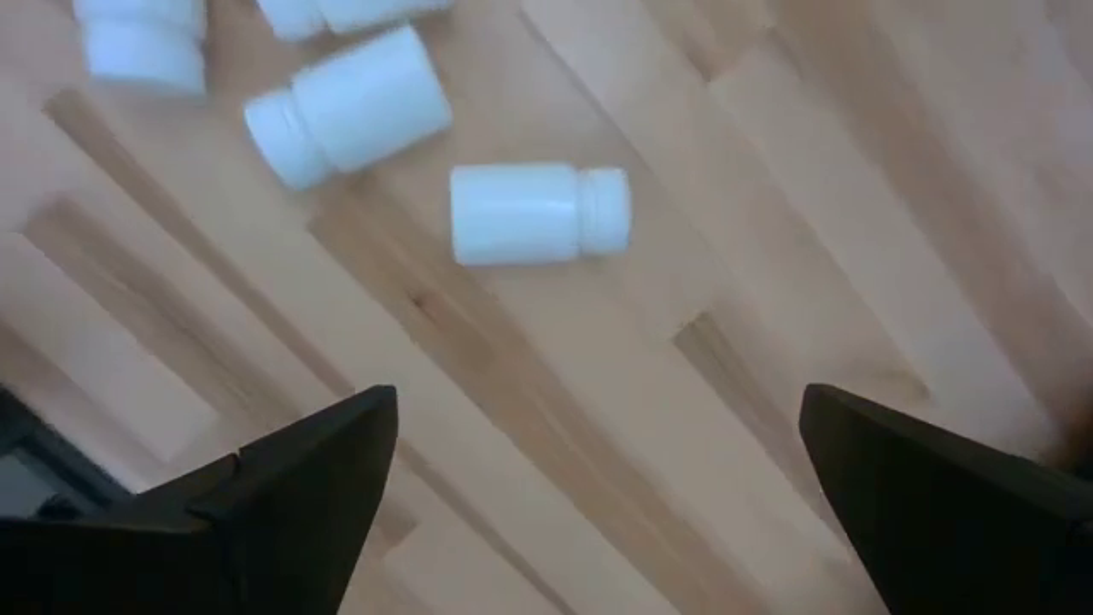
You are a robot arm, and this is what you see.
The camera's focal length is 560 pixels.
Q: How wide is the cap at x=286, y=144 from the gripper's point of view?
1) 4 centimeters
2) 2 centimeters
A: 2
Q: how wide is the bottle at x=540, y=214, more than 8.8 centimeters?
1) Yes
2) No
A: 2
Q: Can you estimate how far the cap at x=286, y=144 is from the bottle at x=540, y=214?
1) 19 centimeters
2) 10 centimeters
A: 2
